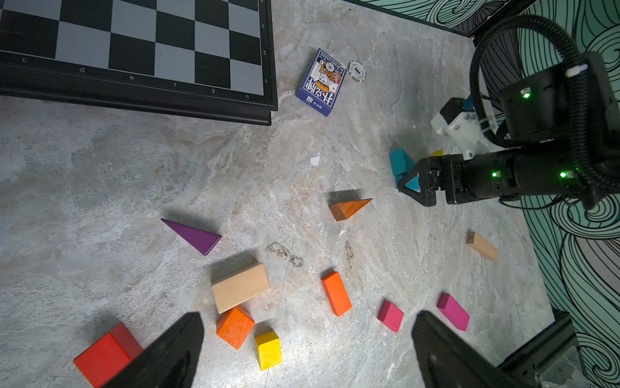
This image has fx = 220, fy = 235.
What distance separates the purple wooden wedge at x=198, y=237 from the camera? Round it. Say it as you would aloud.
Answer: Twenty-three centimetres
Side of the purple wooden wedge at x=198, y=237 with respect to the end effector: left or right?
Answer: Left
